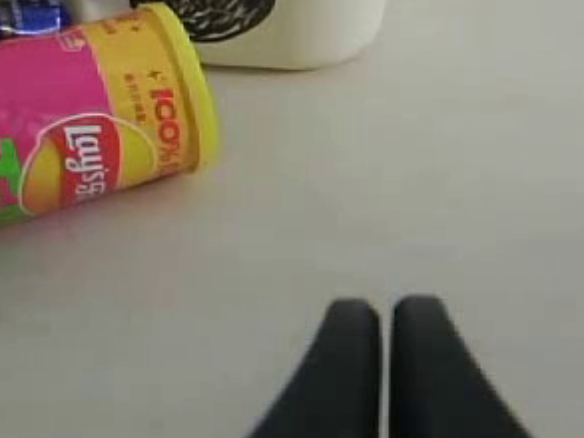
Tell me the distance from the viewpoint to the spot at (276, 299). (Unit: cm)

~37.1 centimeters.

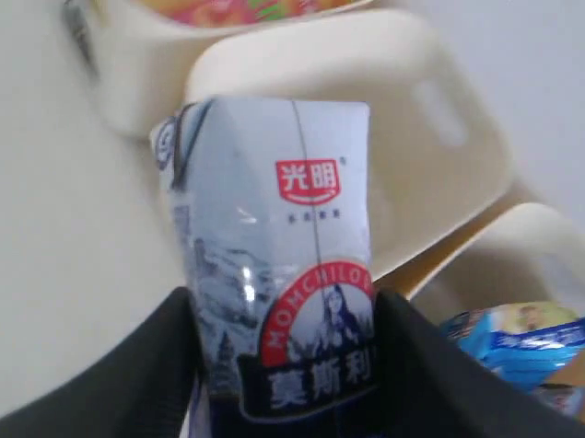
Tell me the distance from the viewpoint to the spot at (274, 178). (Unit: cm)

~10.2 centimeters.

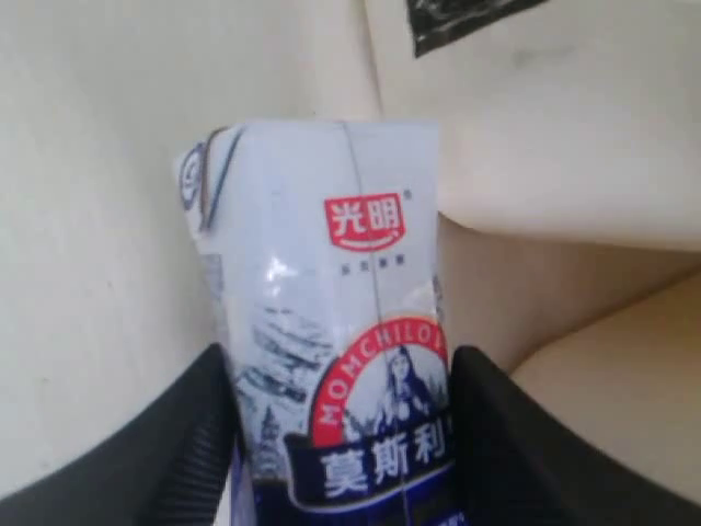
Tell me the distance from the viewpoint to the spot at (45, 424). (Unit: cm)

~13.1 centimeters.

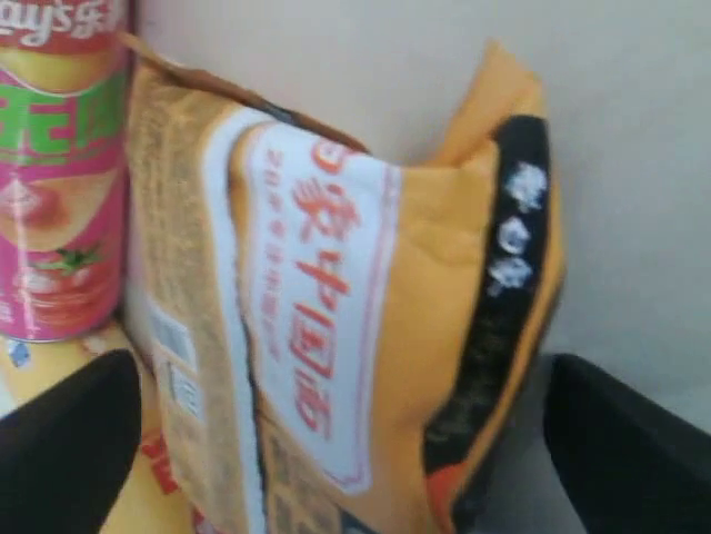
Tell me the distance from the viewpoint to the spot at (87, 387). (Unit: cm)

~9.6 centimeters.

